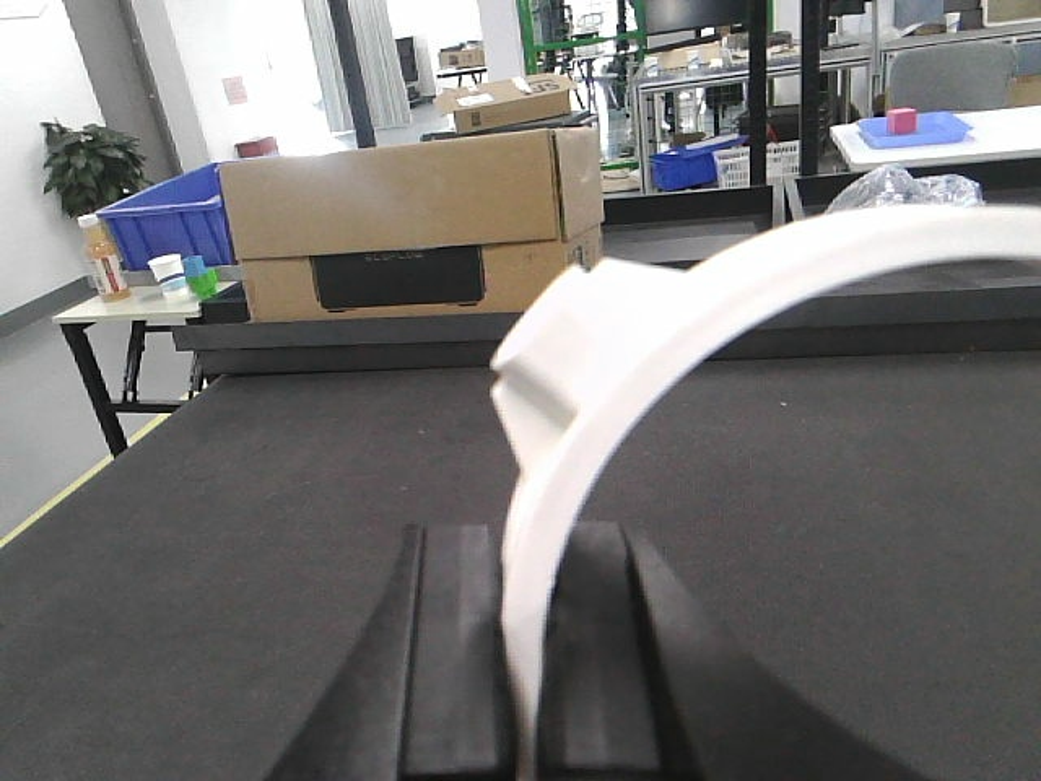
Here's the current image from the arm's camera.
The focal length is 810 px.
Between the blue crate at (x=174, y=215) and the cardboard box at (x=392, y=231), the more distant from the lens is the blue crate.
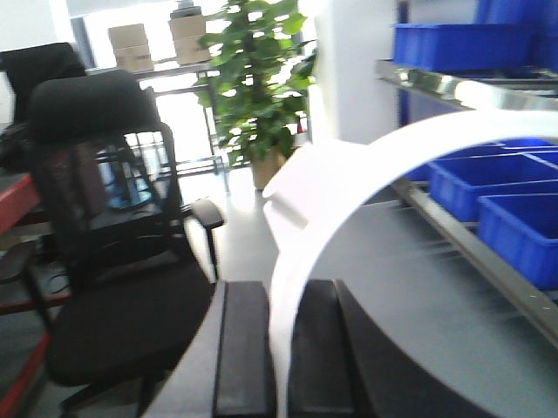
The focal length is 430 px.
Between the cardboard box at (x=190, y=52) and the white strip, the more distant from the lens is the cardboard box.
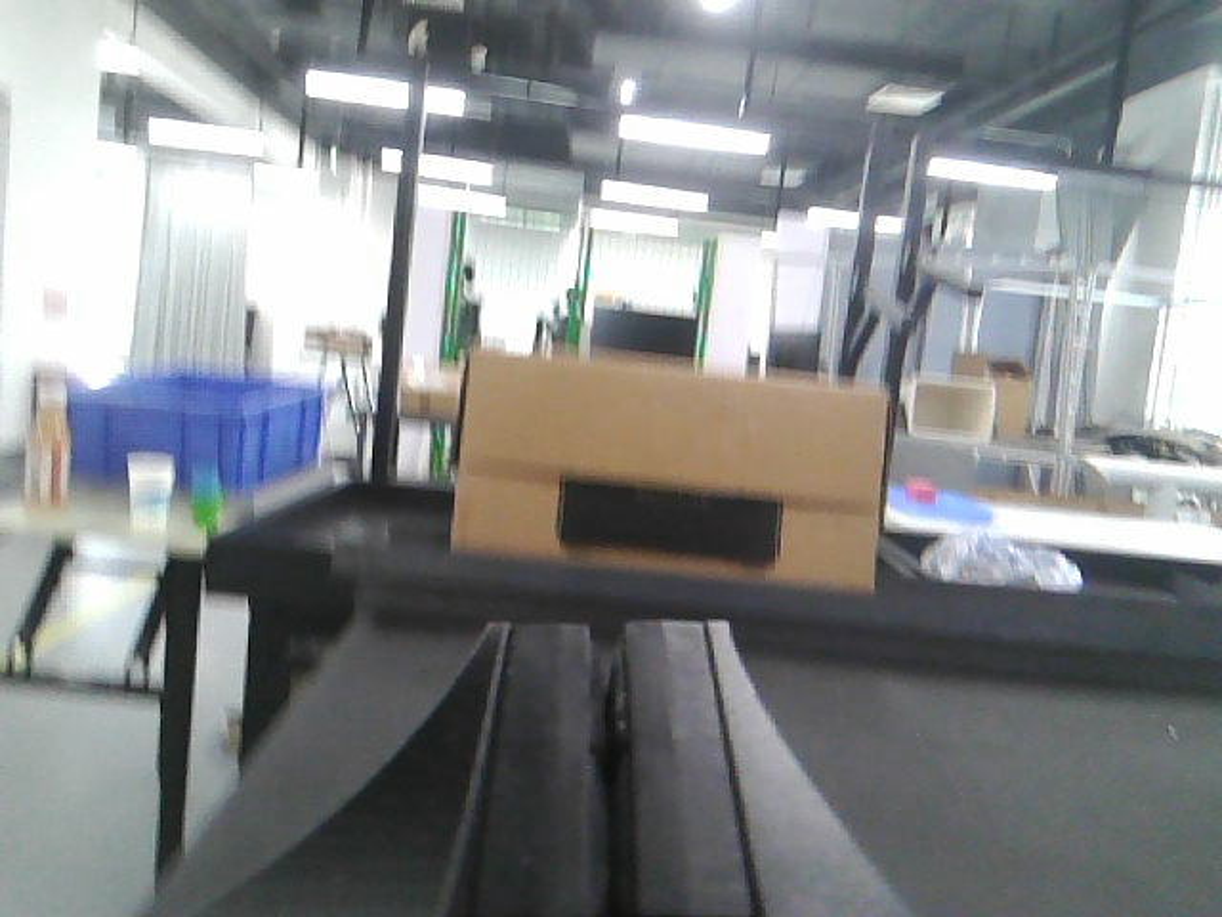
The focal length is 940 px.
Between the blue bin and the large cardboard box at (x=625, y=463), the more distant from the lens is the blue bin.
